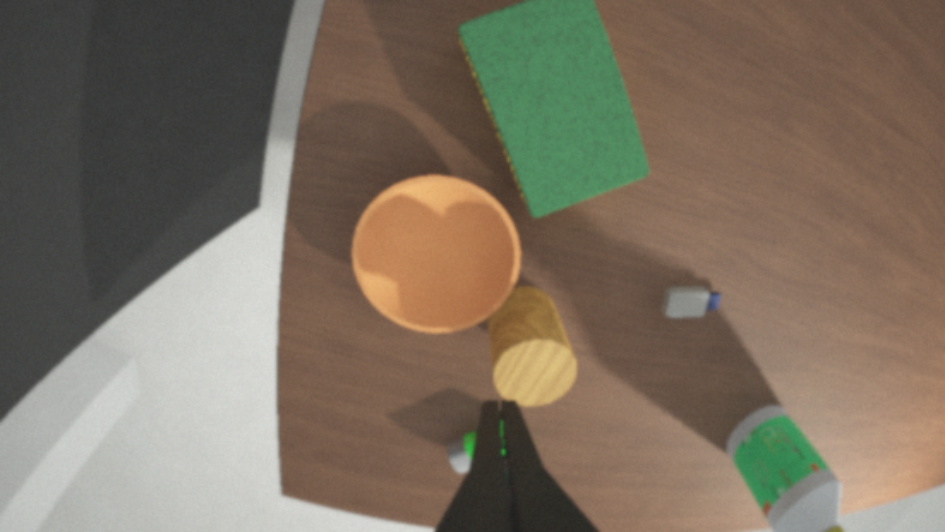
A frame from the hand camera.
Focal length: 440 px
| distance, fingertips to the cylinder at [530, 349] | 0.066 m |
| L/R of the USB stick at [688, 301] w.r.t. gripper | right |
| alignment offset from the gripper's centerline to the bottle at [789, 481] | 0.237 m to the right, 0.148 m down |
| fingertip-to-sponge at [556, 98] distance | 0.137 m |
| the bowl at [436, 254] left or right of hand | left |
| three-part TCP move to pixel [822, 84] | 0.231 m to the right, 0.136 m up, 0.123 m forward |
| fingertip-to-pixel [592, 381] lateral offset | 0.077 m to the right |
